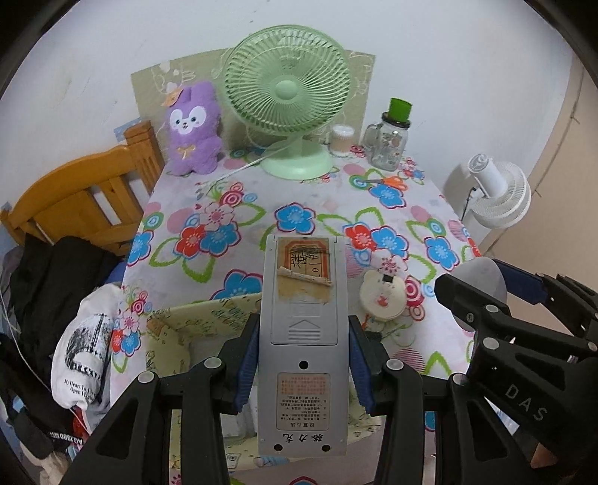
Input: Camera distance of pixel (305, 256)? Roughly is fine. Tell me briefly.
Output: The range from the camera to pixel (305, 256) is 121mm.
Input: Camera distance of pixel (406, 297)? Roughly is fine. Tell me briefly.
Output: The range from the camera to pixel (406, 297) is 318mm.
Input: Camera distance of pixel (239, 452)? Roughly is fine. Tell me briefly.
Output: The range from the camera to pixel (239, 452) is 141mm.
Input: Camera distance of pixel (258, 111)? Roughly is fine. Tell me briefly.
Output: The range from the camera to pixel (258, 111) is 316mm.
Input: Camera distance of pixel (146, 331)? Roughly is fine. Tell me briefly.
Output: The range from the camera to pixel (146, 331) is 178mm.
